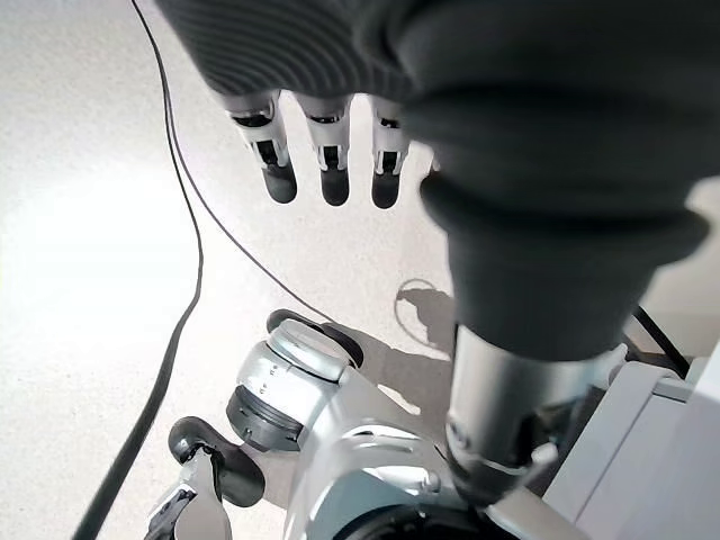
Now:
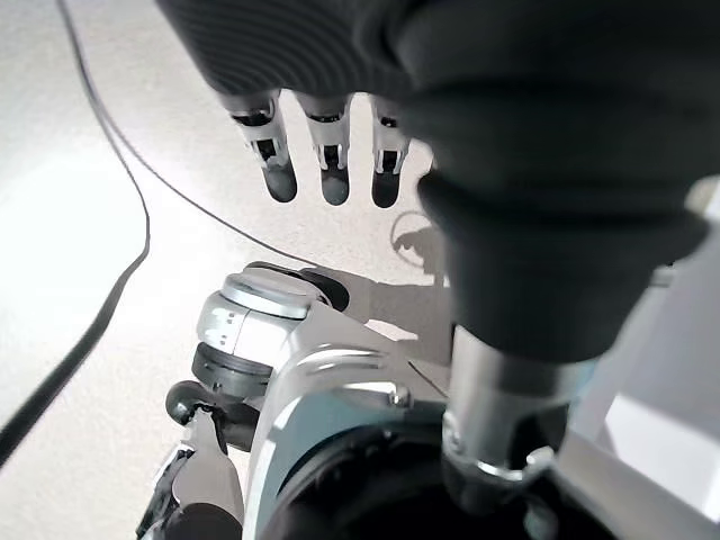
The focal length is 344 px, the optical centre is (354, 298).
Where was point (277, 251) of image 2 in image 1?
[303, 303]
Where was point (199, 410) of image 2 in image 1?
[200, 450]
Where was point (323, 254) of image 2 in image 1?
[345, 312]
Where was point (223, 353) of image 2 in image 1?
[259, 401]
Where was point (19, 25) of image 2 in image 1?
[129, 79]
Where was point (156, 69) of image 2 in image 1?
[235, 133]
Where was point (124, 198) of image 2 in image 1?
[179, 234]
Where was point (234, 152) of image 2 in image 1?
[285, 210]
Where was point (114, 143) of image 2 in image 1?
[183, 186]
